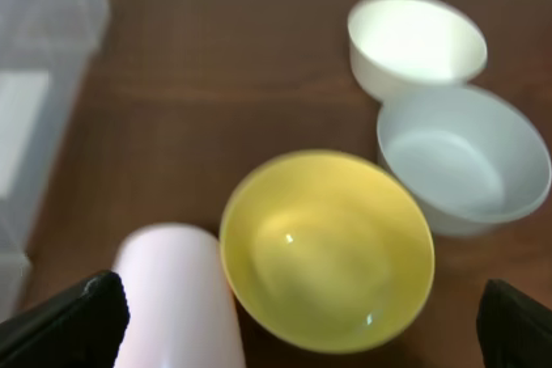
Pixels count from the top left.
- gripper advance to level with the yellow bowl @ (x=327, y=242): 0.16 m.
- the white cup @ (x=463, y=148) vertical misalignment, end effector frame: Down by 0.07 m.
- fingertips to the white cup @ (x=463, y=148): 0.28 m.
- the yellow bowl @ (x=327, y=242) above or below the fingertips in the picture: Above.
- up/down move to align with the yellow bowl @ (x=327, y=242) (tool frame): Down by 0.10 m.
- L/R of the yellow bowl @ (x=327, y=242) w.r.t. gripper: Right.
